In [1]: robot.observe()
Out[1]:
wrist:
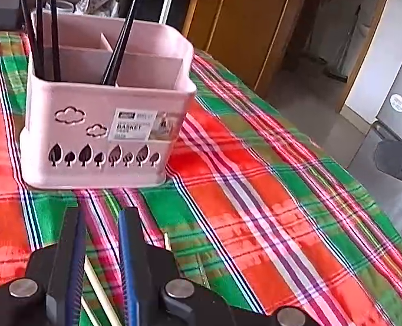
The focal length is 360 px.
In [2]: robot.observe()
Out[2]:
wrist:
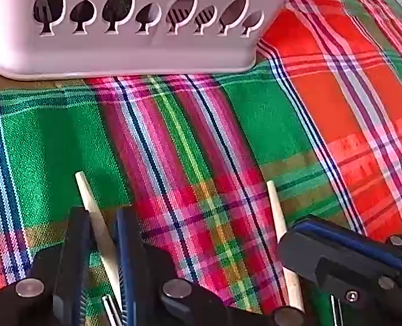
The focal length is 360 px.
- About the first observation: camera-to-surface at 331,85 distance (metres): 3.60
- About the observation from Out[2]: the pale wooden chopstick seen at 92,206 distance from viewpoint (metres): 0.12
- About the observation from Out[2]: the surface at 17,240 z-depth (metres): 0.11
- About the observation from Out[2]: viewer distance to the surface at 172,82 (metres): 0.17
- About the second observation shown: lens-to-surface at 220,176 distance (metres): 0.16
